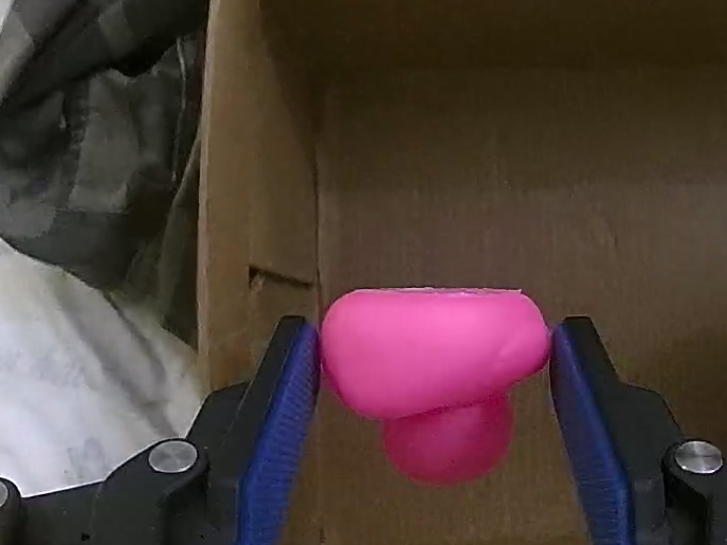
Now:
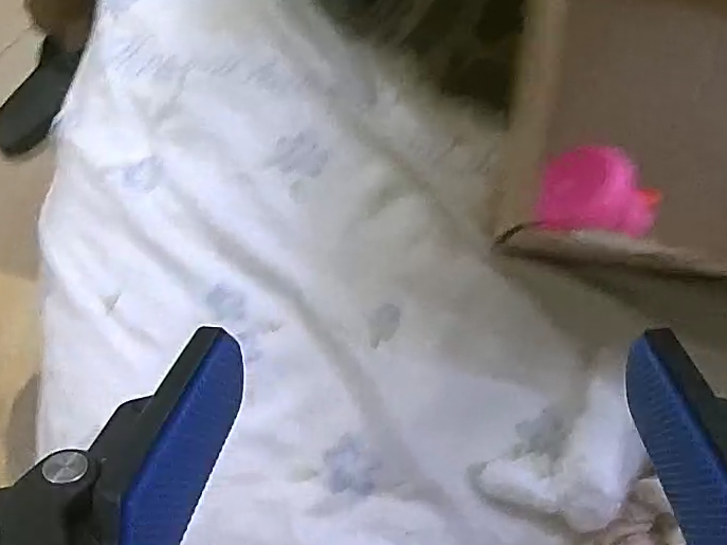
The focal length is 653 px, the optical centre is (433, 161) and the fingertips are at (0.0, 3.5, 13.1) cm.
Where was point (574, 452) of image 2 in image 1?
out of view
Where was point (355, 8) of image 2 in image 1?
[107, 286]
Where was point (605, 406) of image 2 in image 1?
out of view
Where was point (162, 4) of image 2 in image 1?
out of view
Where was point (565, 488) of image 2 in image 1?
out of view
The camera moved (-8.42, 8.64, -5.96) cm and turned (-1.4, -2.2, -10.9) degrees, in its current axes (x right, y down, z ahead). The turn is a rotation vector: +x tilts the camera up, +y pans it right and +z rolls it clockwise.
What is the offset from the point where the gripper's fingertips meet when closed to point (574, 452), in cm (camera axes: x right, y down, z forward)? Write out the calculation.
In image 1: out of view, so can't triangulate
Depth by eye ≈ 20.1 cm
Right of the camera ≈ 4.7 cm
Down from the camera ≈ 9.8 cm
Offset = (right, down, depth) - fingertips = (4.7, 9.8, 20.1) - (0.0, 3.5, 13.1) = (4.7, 6.3, 7.0) cm
Is that point where the fingertips would close? no
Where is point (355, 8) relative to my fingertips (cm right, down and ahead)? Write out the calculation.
In image 1: (107, 286)
Lens distortion: too large to triangulate
Depth by eye ≈ 28.6 cm
Right of the camera ≈ -3.5 cm
Down from the camera ≈ -6.9 cm
Offset = (right, down, depth) - fingertips = (-3.5, -6.9, 28.6) - (0.0, 3.5, 13.1) = (-3.5, -10.4, 15.5) cm
Is that point where the fingertips would close? no
